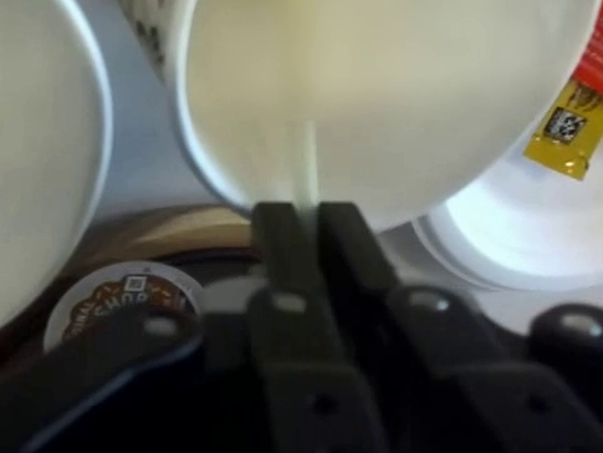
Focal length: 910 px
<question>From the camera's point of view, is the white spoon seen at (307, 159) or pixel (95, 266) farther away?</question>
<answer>I'd go with pixel (95, 266).</answer>
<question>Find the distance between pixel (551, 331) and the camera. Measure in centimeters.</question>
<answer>12.8cm from the camera.</answer>
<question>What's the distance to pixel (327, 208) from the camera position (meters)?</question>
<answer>0.166m, roughly.</answer>
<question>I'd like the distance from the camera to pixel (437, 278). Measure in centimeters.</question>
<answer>That's 39.4cm.</answer>
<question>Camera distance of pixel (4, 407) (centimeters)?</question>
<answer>I'd say 10.1cm.</answer>
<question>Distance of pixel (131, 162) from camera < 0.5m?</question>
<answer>Yes</answer>
